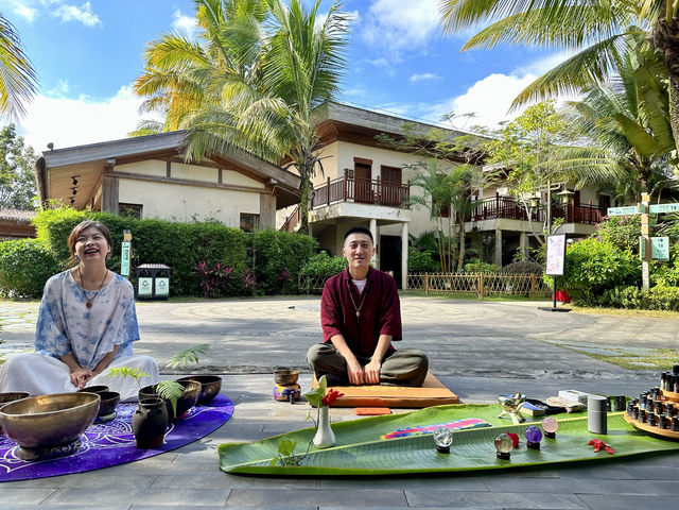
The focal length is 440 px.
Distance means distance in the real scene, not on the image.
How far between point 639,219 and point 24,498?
49.7 ft

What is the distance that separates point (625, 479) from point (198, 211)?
16.1 meters

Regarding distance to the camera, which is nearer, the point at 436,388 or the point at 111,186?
the point at 436,388

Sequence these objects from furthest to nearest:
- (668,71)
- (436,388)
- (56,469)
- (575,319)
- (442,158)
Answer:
(442,158)
(575,319)
(668,71)
(436,388)
(56,469)

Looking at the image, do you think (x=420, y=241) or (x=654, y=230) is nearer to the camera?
(x=654, y=230)

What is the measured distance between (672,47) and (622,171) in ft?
49.6

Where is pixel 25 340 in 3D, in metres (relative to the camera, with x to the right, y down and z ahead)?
(-4.23, 1.15, 5.95)

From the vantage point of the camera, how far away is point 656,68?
10289mm

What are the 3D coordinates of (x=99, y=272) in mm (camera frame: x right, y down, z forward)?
(-1729, 126, 3176)

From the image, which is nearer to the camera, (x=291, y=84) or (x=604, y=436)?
(x=604, y=436)

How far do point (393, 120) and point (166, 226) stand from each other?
37.0 feet

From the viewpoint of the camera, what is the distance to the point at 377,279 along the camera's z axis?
360 centimetres

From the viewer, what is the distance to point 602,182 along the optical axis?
23.8 m

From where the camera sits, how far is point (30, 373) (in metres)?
2.80

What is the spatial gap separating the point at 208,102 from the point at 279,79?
479cm

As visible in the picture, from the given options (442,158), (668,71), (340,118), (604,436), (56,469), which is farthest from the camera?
(442,158)

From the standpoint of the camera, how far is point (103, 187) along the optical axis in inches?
581

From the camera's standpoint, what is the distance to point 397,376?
3.41 metres

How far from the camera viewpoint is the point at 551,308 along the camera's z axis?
11812mm

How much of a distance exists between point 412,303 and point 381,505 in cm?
1161

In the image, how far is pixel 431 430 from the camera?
8.56 feet

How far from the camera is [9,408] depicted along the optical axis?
2307mm

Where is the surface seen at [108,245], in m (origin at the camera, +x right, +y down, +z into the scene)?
(-1.71, -0.07, 3.26)
